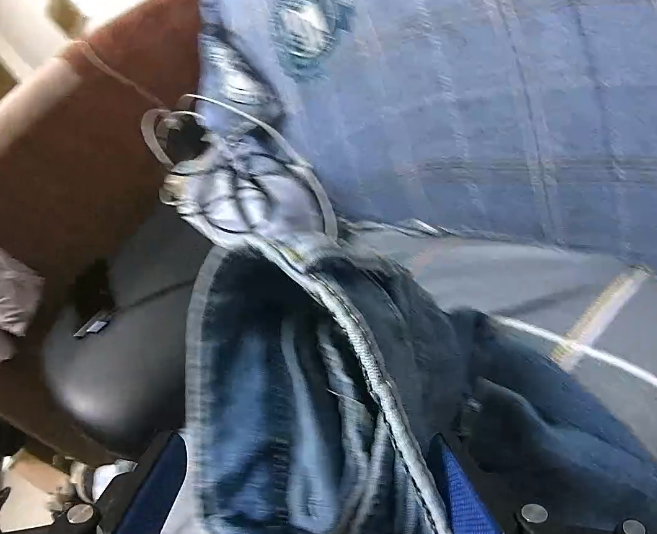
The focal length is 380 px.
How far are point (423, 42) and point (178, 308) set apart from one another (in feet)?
1.351

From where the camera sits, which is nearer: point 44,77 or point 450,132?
point 450,132

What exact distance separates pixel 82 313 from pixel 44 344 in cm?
10.9

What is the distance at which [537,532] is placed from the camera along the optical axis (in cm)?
5.7

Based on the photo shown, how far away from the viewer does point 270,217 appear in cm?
48.8

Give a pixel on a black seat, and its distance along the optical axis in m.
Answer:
[109,376], 0.405 m

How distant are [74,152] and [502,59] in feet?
2.089

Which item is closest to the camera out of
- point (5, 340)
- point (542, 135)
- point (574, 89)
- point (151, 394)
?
point (574, 89)

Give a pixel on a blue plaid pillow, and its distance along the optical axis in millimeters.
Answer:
(561, 72), 243 millimeters

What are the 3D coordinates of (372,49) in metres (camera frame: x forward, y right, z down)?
(0.363, 0.050, -0.236)

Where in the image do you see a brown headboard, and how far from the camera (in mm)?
[66, 153], 528 mm

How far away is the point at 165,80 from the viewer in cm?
62.1

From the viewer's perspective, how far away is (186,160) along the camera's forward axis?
57.0 cm

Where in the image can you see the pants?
[313, 413]

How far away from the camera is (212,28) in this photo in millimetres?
474

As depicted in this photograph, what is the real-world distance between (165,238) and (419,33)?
1.406ft

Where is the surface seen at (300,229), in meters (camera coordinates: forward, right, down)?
(0.497, -0.036, -0.049)

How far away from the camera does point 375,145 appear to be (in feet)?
1.394

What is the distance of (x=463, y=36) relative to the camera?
0.950ft

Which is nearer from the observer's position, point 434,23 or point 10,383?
point 434,23

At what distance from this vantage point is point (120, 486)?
7.0cm
